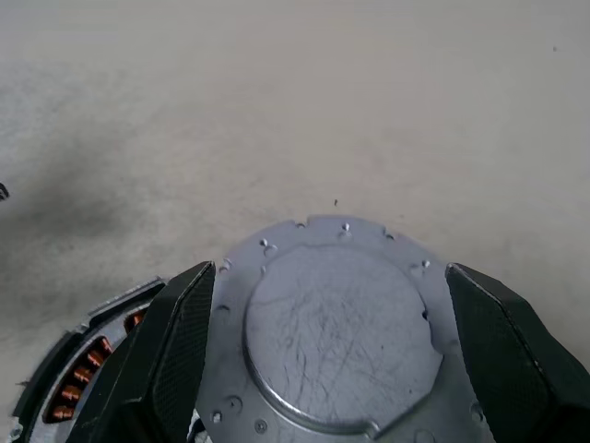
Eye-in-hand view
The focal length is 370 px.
Comparing point (265, 272) and point (510, 261), the smaller distance from the camera belongs to point (265, 272).
Relative to the camera, point (348, 221) sits at a depth of 4.7 inches.
As far as I can tell, point (404, 160) is 6.5 inches from the camera.
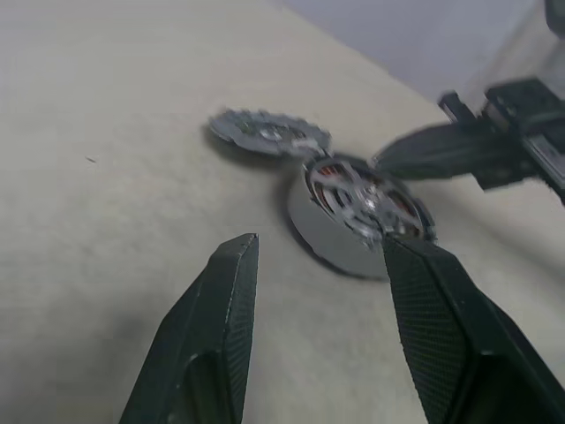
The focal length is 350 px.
Comparing point (290, 402) and point (268, 202), the smaller distance from the camera belongs to point (290, 402).
Relative to the camera, point (346, 310) sits at a depth of 7.2 inches.
As far as I can tell, point (467, 334) is 2.4 inches from the camera.
